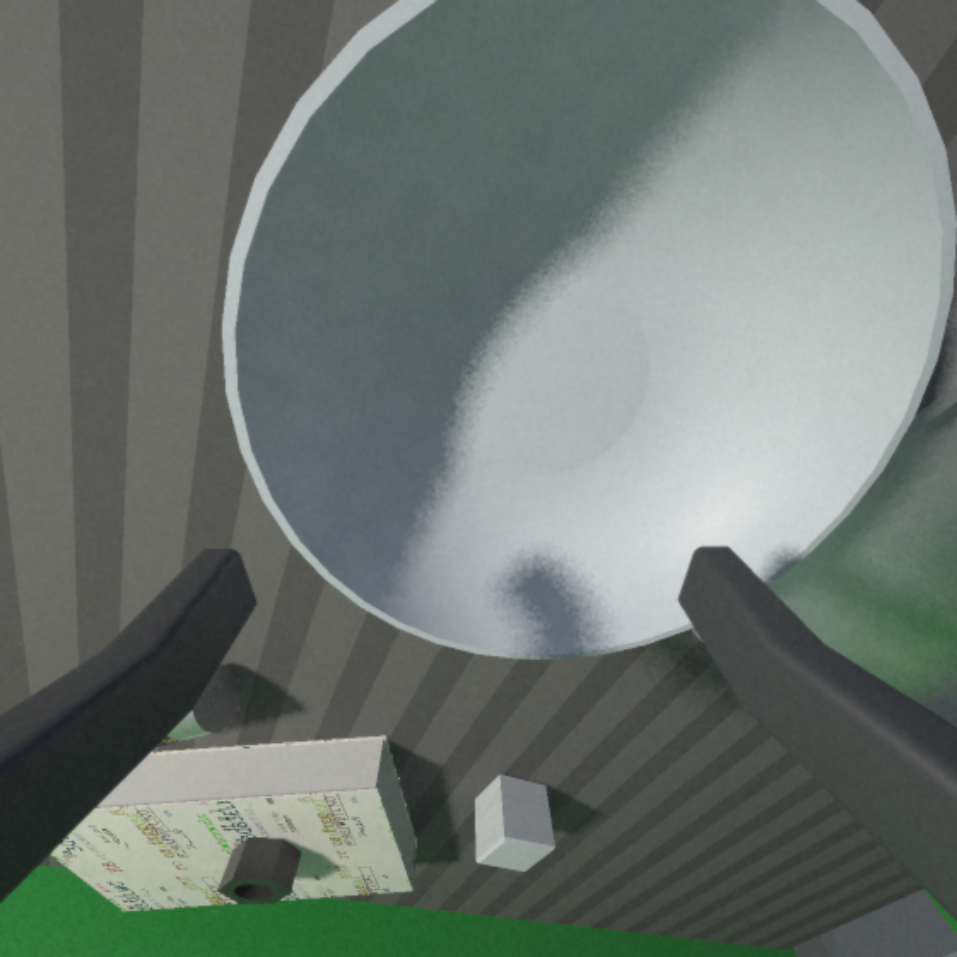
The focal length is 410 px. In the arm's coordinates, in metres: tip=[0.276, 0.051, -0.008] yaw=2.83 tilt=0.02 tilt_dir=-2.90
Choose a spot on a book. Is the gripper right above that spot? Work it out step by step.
Book: at (236, 800)
Going straight down, the gripper lands at: (466, 439)
Error right in the image ~ -0.137 m
Error up in the image ~ -0.221 m
Image right, in the arm's axes = (cos(yaw), sin(yaw)) = (cos(2.83), sin(2.83)) = (-0.952, 0.307)
Image up, in the arm's axes = (-sin(yaw), cos(yaw)) = (-0.307, -0.952)
Move = error right * image right + error up * image up = -0.137 * (-0.952, 0.307) + (-0.221) * (-0.307, -0.952) = (0.198, 0.168) m
New position = tip + move = (0.276, 0.051) + (0.198, 0.168) = (0.474, 0.219) m
Distance to move = sqrt(0.198**2 + 0.168**2) = 0.260 m
Lined up (within 0.02 m)? 0.260 >= 0.02, so no
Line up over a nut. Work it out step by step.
Nut: at (260, 868)
Going straight down, the gripper lands at: (466, 439)
Error right in the image ~ -0.128 m
Error up in the image ~ -0.269 m
Image right, in the arm's axes = (cos(yaw), sin(yaw)) = (cos(2.83), sin(2.83)) = (-0.952, 0.307)
Image up, in the arm's axes = (-sin(yaw), cos(yaw)) = (-0.307, -0.952)
Move = error right * image right + error up * image up = -0.128 * (-0.952, 0.307) + (-0.269) * (-0.307, -0.952) = (0.204, 0.217) m
New position = tip + move = (0.276, 0.051) + (0.204, 0.217) = (0.480, 0.268) m
Distance to move = sqrt(0.204**2 + 0.217**2) = 0.298 m
Lined up already (within 0.02 m)? 0.298 >= 0.02, so no
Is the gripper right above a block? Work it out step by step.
Block: at (513, 824)
Going straight down, the gripper lands at: (466, 439)
Error right in the image ~ 0.031 m
Error up in the image ~ -0.266 m
Image right, in the arm's axes = (cos(yaw), sin(yaw)) = (cos(2.83), sin(2.83)) = (-0.952, 0.307)
Image up, in the arm's axes = (-sin(yaw), cos(yaw)) = (-0.307, -0.952)
Move = error right * image right + error up * image up = 0.031 * (-0.952, 0.307) + (-0.266) * (-0.307, -0.952) = (0.052, 0.263) m
New position = tip + move = (0.276, 0.051) + (0.052, 0.263) = (0.328, 0.314) m
Distance to move = sqrt(0.052**2 + 0.263**2) = 0.268 m
Lined up (within 0.02 m)? 0.268 >= 0.02, so no
